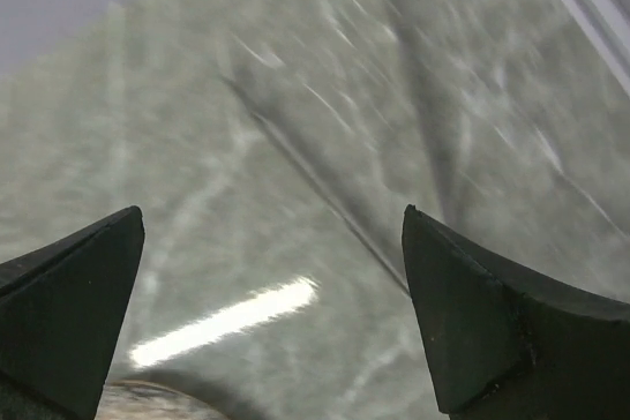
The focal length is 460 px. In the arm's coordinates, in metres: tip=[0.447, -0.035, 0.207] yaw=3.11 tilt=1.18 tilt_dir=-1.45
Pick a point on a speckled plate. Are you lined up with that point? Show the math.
Speckled plate: at (136, 412)
Where the gripper would land if lowered vertically: (374, 259)
Error right in the picture ≈ -0.183 m
Error up in the picture ≈ -0.113 m
Picture right, in the arm's axes = (cos(yaw), sin(yaw)) = (cos(3.11), sin(3.11)) = (-1.000, 0.032)
Picture up, in the arm's axes = (-sin(yaw), cos(yaw)) = (-0.032, -1.000)
Move = error right · picture right + error up · picture up = -0.183 · (-1.000, 0.032) + (-0.113) · (-0.032, -1.000) = (0.187, 0.107) m
New position = tip + move = (0.447, -0.035) + (0.187, 0.107) = (0.634, 0.072) m
Distance to move = √(0.187² + 0.107²) = 0.215 m
Lined up (within 0.02 m)? 0.215 ≥ 0.02, so no
